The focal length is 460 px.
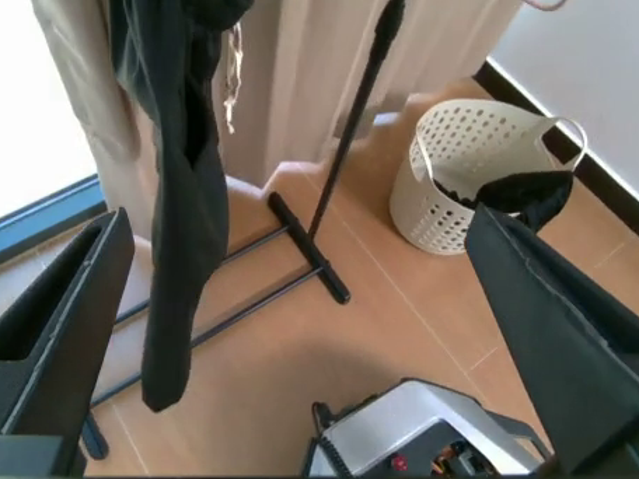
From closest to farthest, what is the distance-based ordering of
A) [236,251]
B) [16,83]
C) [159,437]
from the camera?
1. [16,83]
2. [159,437]
3. [236,251]

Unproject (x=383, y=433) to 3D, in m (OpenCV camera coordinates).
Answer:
(0.126, 0.394, 0.943)

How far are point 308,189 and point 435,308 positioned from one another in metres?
0.538

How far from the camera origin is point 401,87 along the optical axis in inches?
48.60

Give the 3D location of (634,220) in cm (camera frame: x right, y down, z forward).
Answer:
(105.8, -6.4, 167.6)

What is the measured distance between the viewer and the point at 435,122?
4.516ft

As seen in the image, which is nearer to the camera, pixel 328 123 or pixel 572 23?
pixel 328 123

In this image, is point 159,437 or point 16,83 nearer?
point 16,83

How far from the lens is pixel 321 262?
4.497ft

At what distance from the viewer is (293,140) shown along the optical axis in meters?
1.205

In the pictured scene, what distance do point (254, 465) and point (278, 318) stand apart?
0.383 metres

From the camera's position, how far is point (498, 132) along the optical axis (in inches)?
55.39

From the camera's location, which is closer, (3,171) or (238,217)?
(3,171)

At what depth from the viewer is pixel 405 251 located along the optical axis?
1.467m

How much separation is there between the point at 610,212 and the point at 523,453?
108.5cm

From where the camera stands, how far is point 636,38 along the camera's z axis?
1459 millimetres

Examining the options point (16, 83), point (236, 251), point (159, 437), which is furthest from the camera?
point (236, 251)

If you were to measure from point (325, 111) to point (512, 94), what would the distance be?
103.9cm

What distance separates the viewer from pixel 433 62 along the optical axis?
1210 mm

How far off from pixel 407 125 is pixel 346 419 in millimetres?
1138

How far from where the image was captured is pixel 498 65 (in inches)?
73.23

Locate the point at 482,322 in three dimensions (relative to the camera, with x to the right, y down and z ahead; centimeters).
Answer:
(47.5, 24.7, 141.1)

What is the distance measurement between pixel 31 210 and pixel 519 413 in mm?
1480
